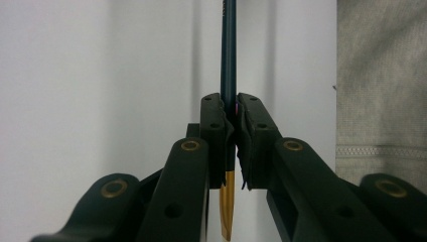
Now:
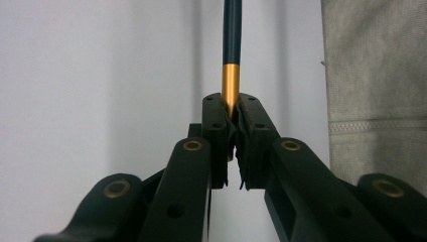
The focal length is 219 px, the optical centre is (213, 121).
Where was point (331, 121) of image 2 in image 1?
[338, 144]
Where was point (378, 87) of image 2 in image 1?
[389, 113]
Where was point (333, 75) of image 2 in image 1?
[344, 96]
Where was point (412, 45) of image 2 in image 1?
out of view
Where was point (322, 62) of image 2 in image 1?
[334, 86]
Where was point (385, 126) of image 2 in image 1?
[393, 154]
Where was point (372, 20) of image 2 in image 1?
[389, 43]
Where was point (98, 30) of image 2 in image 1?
[99, 35]
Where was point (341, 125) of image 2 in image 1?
[348, 149]
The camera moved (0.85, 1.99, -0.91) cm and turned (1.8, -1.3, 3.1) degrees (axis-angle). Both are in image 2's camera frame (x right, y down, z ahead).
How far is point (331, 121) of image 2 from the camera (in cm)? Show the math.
In image 1: (338, 144)
Lens distortion: small
Without the rotation = (338, 144) rotated by (-1.8, 1.3, -3.1) degrees = (346, 144)
Shift in y = 144 − 121 = 23 px
Pixels from centre = 144 − 121 = 23 px
Depth = (focal length × move down − pixels from centre × move ahead) ÷ shift = (219 × 1.99 − 23 × (-0.91)) ÷ 23 = (435.81 − (-20.93)) ÷ 23 = 456.74 ÷ 23 = 19.9 cm
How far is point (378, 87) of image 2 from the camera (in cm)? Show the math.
In image 1: (389, 113)
Lens distortion: small
Without the rotation = (389, 113) rotated by (-1.8, 1.3, -3.1) degrees = (397, 110)
Shift in y = 110 − 87 = 23 px
Pixels from centre = 110 − 121 = -11 px
Depth = (focal length × move down − pixels from centre × move ahead) ÷ shift = (219 × 1.99 − (-11) × (-0.91)) ÷ 23 = (435.81 − 10.01) ÷ 23 = 425.8 ÷ 23 = 18.5 cm
